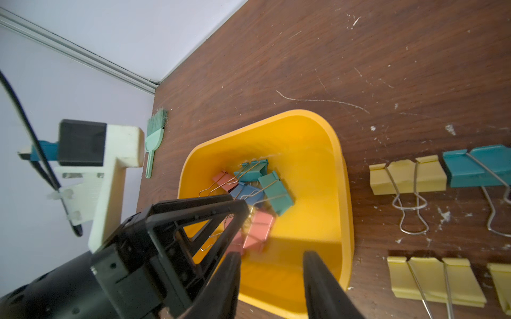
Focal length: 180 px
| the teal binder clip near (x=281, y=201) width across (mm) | 26 |
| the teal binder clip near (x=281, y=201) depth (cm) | 22.3 |
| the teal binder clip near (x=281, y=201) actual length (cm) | 5.2 |
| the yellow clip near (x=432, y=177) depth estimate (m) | 0.142 |
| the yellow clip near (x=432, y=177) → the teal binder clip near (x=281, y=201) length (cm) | 14.2 |
